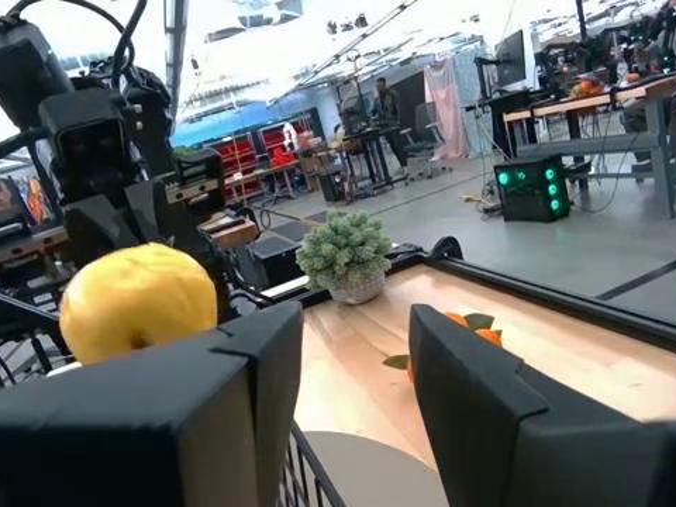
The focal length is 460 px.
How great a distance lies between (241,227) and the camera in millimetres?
2571

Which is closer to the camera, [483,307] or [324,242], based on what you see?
[483,307]

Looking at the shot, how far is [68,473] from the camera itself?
0.032 meters

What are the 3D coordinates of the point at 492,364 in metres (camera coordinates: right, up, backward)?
(0.025, -0.018, -0.075)

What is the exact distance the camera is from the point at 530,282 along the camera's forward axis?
60.7cm

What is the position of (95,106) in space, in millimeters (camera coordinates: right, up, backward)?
(-178, 108, -315)

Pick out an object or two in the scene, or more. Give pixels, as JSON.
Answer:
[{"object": "yellow fruit", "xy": [138, 299]}]

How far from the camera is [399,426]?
16.24 inches

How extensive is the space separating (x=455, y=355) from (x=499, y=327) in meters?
0.493

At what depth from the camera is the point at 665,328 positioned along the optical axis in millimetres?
428

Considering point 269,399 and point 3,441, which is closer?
point 3,441

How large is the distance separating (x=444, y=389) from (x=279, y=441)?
0.034m

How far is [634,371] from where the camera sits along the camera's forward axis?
39.3cm

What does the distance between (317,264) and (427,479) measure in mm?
417

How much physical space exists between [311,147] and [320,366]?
17.231 feet

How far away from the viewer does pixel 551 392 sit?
66 millimetres

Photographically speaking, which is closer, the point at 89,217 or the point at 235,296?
the point at 89,217

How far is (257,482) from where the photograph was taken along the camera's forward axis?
5.6 cm
